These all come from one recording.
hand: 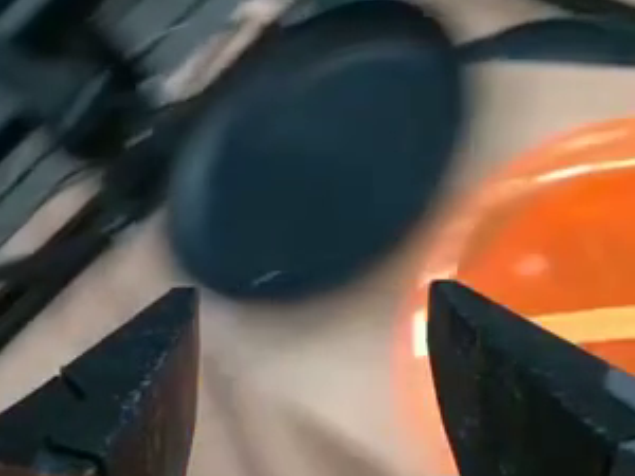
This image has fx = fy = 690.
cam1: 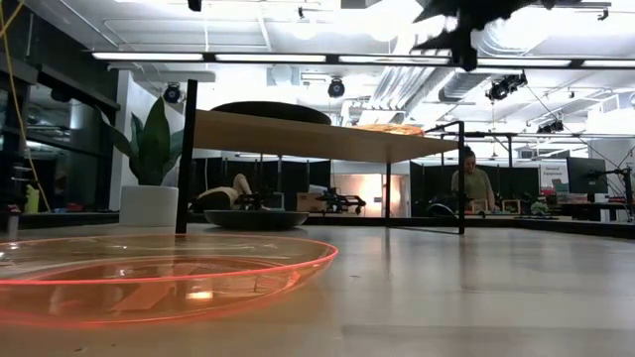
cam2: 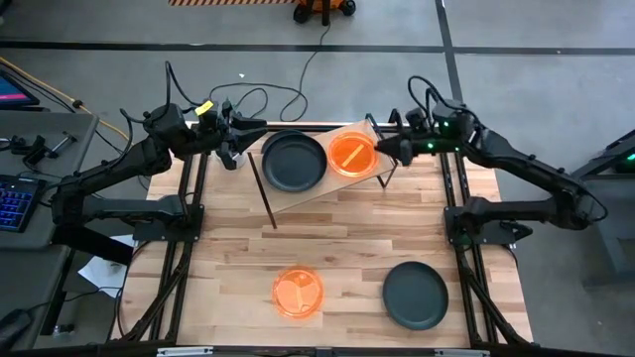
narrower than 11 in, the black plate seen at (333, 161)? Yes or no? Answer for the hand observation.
Yes.
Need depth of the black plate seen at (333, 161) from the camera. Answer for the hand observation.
13.7 in.
